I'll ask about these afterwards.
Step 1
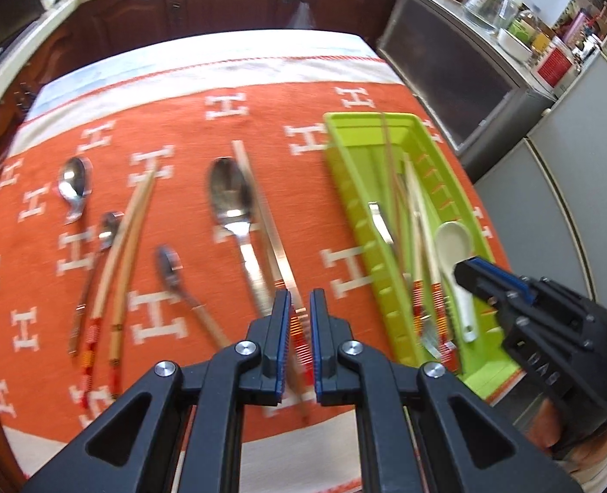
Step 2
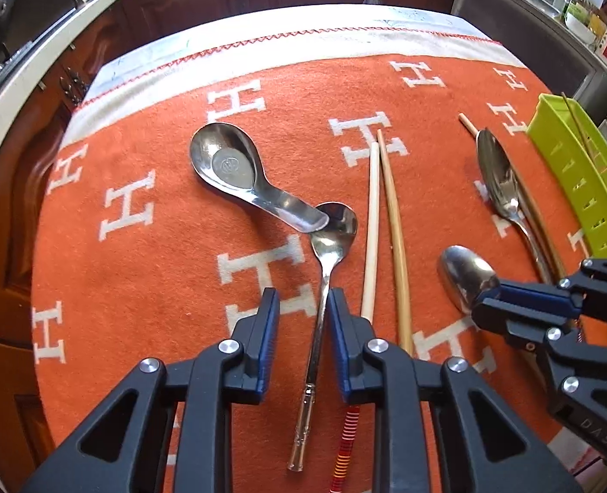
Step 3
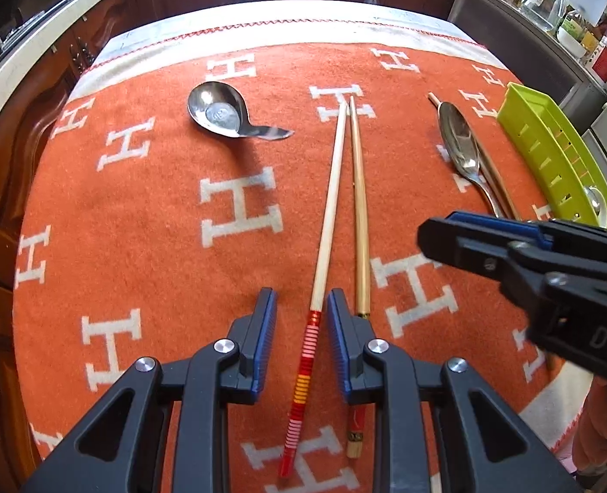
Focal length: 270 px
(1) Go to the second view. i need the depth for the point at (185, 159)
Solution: 164mm
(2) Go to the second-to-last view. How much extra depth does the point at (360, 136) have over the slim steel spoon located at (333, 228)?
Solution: 29mm
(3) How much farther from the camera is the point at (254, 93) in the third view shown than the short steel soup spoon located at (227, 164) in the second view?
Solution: 29mm
